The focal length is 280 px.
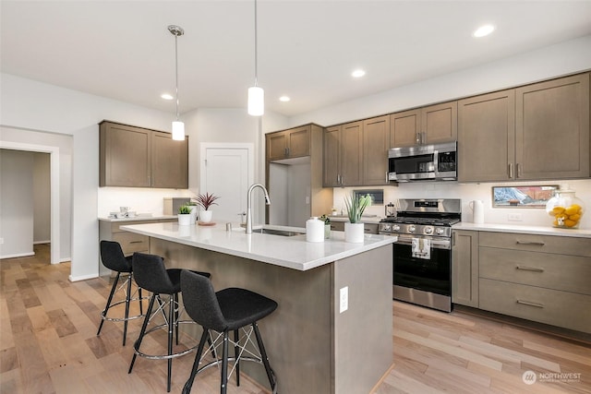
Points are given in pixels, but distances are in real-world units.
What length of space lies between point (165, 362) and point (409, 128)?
11.5 ft

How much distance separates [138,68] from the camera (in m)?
3.41

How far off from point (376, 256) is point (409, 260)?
165cm

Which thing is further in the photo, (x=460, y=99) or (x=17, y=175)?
(x=17, y=175)

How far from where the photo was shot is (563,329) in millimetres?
2537

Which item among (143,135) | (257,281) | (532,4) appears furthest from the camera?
(143,135)

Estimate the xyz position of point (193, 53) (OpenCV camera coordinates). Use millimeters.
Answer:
(-1106, -1551, 3062)

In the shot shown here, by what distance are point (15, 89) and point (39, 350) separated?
131 inches

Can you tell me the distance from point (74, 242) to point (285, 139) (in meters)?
3.49

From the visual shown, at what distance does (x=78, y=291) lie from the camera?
365 cm

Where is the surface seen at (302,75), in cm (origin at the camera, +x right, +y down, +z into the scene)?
(9, -154, 356)

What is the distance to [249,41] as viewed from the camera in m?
2.81

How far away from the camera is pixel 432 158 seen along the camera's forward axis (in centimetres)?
337

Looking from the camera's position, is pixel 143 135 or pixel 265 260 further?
pixel 143 135

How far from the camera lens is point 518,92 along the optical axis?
9.30 ft

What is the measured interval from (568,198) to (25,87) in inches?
254

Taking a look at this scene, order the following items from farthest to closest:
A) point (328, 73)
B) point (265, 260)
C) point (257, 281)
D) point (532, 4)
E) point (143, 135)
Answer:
point (143, 135) → point (328, 73) → point (532, 4) → point (257, 281) → point (265, 260)

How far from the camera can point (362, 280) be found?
5.49 ft

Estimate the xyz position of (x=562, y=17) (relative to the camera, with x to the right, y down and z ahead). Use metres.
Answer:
(2.29, -1.54, 2.43)

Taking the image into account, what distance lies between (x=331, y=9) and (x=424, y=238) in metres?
2.43

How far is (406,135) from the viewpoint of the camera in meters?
3.59

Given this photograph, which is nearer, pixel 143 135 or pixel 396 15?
pixel 396 15

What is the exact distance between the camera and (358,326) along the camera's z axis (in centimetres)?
163
